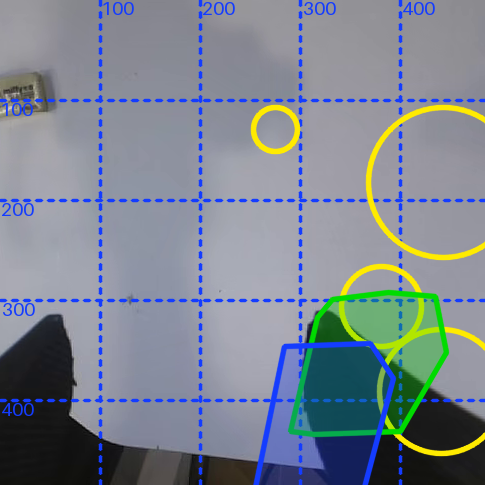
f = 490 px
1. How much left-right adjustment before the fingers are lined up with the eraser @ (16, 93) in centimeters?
Left 9.3 centimeters
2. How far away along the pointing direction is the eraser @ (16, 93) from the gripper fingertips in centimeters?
19.6 centimeters
